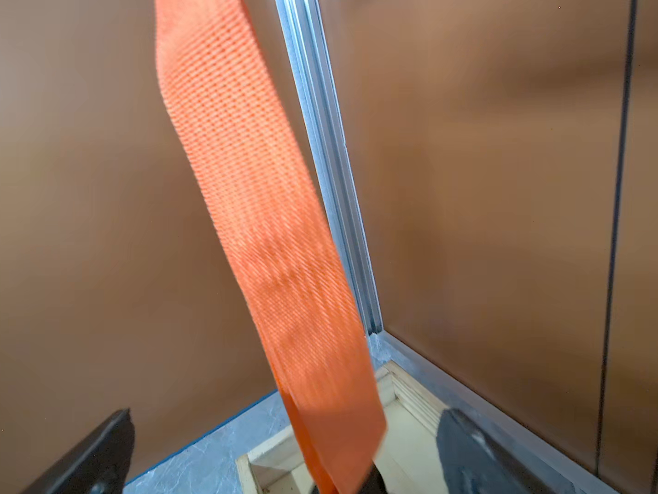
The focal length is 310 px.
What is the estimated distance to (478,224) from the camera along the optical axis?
34.8 cm

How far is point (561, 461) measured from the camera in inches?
14.43

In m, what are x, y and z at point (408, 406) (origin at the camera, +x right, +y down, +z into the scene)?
(0.099, 0.194, 0.421)

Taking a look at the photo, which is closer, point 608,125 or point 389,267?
point 608,125

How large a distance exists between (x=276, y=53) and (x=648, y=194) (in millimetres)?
422

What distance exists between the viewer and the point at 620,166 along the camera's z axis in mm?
241

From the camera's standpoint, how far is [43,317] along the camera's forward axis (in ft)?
1.157

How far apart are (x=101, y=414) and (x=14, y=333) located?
159 mm

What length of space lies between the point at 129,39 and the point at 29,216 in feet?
0.767

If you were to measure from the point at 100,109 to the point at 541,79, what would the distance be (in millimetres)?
445

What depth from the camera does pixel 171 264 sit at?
42.5 centimetres

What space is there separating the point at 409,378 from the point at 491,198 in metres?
0.226

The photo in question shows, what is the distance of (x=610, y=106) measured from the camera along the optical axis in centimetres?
23.2

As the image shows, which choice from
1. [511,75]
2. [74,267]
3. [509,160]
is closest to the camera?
[511,75]

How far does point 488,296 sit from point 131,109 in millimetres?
476

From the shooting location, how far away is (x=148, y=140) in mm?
379

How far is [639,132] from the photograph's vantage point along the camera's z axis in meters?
0.226

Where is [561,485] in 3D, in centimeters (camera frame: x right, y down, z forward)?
(22.6, 22.1, 34.2)

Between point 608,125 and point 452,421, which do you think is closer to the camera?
point 452,421

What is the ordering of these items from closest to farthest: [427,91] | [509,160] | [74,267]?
1. [509,160]
2. [427,91]
3. [74,267]

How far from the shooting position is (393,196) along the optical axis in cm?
44.3

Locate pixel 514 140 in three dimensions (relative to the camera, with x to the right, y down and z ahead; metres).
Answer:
(0.153, -0.083, 0.288)

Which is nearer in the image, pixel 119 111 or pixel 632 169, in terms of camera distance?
pixel 632 169
